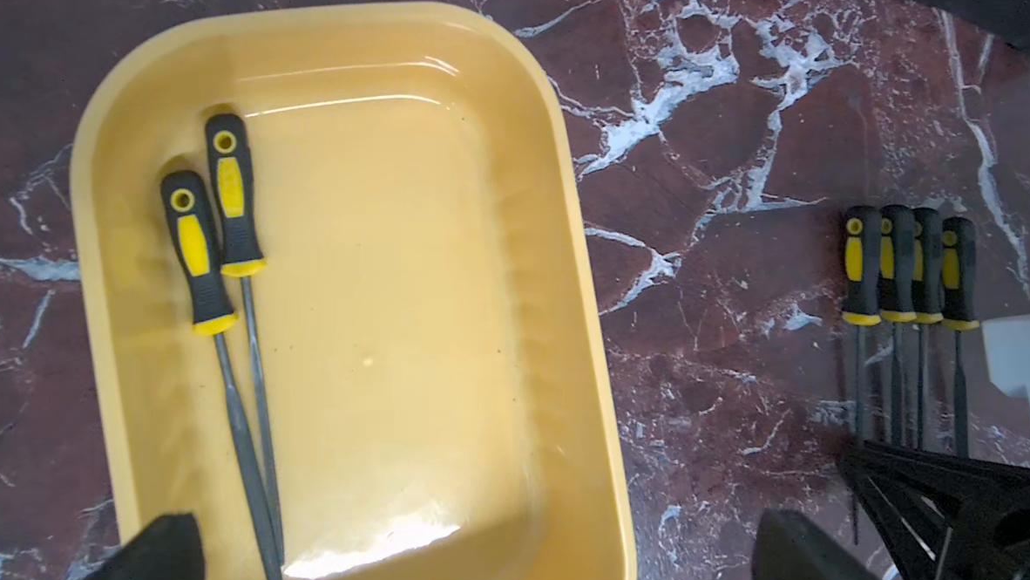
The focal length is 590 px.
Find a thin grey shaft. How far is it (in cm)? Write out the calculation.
Location: (265, 434)
Endpoints: (245, 278), (281, 564)
Span in pixels = √((281 - 245)² + (564 - 278)²) = 288 px
Physical span ≈ 11.1 cm
Distance from the camera = focal length · physical span / span in pixels = 590 · 11.1 / 288 = 22.7 cm
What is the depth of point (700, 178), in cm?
31.5
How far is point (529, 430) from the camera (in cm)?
27.0
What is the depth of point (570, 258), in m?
0.22
